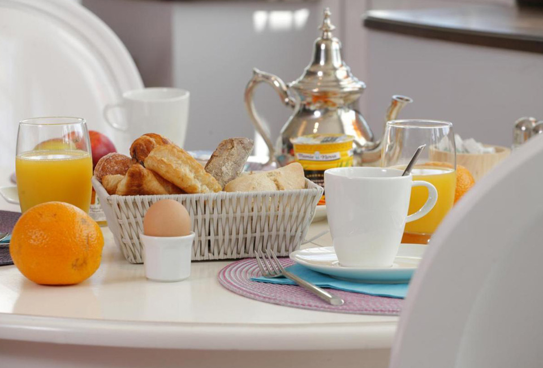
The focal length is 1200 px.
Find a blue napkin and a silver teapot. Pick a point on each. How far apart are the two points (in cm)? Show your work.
Blue napkin: at (340, 283), depth ≈ 117.0 cm
Silver teapot: at (322, 103), depth ≈ 163.7 cm
Gap in the image plane ≈ 20.8 cm
Depth gap = 163.7 − 117.0 = 46.7 cm
Total distance = √(gap in the image plane² + depth gap²) = √(20.8² + 46.7²) = 51.1 cm
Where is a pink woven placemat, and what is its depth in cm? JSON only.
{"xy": [298, 293], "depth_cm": 114.7}
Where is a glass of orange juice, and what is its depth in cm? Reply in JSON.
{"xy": [423, 170], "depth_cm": 135.6}
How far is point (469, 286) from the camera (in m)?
0.923
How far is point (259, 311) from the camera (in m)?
1.100
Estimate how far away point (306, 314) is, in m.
1.091
